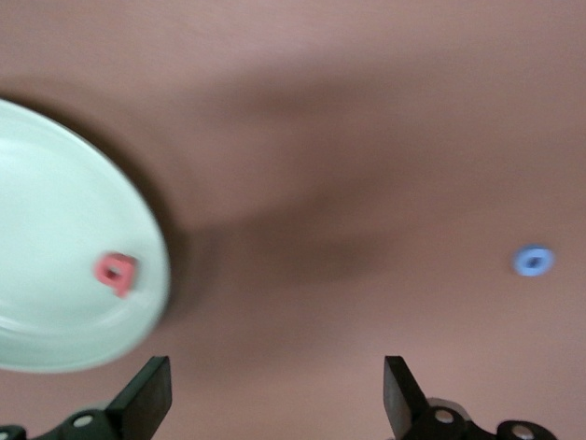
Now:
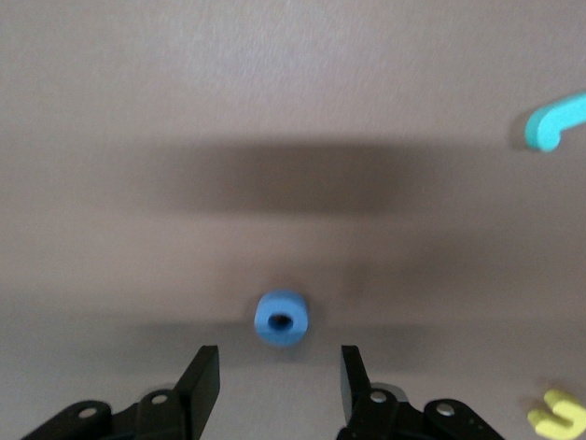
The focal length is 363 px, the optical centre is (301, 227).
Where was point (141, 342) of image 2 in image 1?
[441, 295]
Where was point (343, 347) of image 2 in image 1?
on the gripper
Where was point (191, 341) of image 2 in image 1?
[471, 286]
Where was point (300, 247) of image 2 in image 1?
[538, 214]
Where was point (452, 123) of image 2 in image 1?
out of view
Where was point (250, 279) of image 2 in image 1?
[508, 241]
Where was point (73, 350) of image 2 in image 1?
[400, 310]
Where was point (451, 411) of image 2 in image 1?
on the gripper
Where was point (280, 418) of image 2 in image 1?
[524, 318]
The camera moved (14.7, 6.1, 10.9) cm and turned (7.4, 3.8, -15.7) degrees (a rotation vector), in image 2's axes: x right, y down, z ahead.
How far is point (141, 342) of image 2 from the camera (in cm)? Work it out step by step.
Match in image 1: (441, 295)
Lens distortion: small
Without the rotation = (441, 295) rotated by (-7.4, -3.8, 15.7) degrees = (389, 376)
Disparity in x = 389 - 141 = 248 px
Pixels from centre = 389 - 301 = 88 px
Depth = (focal length · move right - pixels from centre · move ahead) / disparity = (363 · 14.7 - 88 · 10.9) / 248 = (5336.1 - 959.2) / 248 = 4376.9 / 248 = 17.6 cm
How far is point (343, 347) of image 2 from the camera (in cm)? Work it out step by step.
Match in image 1: it moves with the camera, so can't triangulate
Depth ≈ 15.4 cm
